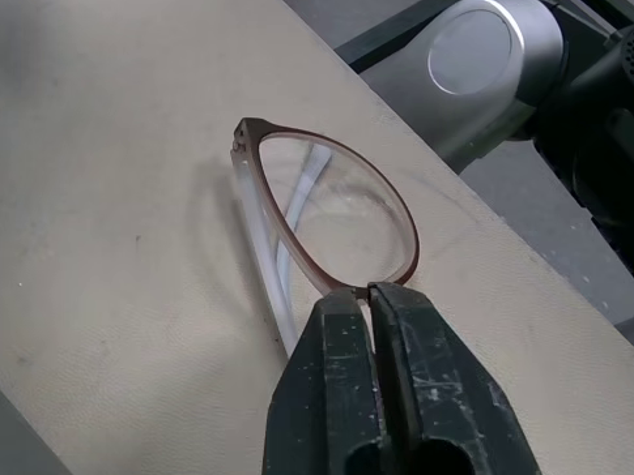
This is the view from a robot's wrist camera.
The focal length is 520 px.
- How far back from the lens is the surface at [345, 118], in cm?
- Close to 15 cm.
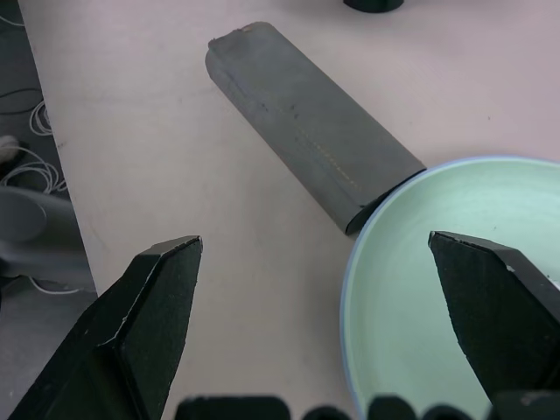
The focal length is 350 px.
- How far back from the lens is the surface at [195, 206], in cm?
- Close to 18 cm.
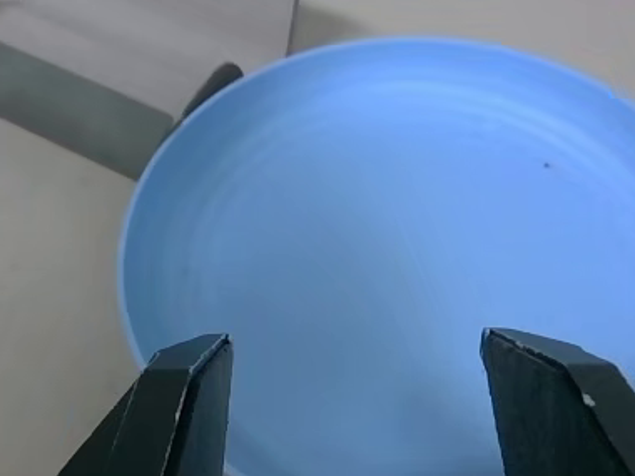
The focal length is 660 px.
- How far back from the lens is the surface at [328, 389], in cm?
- Close to 20 cm.
